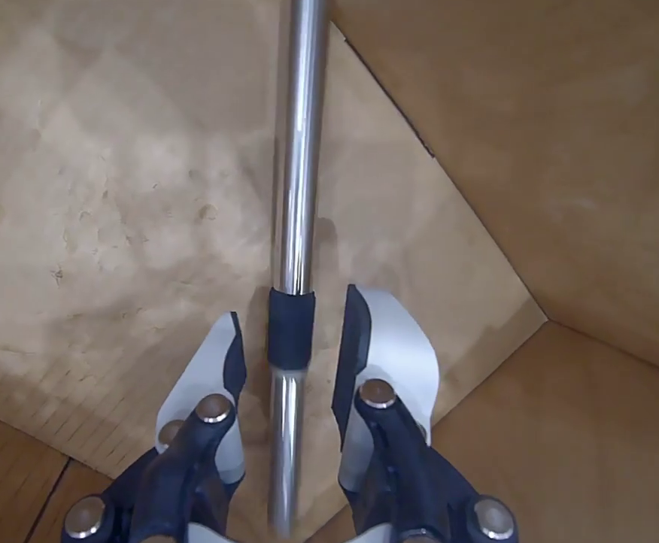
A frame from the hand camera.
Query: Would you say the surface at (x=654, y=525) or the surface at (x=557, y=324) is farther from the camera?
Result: Measured from the camera, the farther of the surface at (x=654, y=525) and the surface at (x=557, y=324) is the surface at (x=557, y=324).
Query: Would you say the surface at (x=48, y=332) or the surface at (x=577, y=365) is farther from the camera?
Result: Measured from the camera, the farther of the surface at (x=48, y=332) and the surface at (x=577, y=365) is the surface at (x=577, y=365).
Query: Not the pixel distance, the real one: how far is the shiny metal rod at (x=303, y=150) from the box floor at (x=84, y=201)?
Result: As the crow flies, the shiny metal rod at (x=303, y=150) to the box floor at (x=84, y=201) is 9.3cm.
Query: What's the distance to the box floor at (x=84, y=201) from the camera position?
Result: The camera is separated from the box floor at (x=84, y=201) by 14.5cm.
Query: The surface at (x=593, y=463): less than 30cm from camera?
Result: Yes.
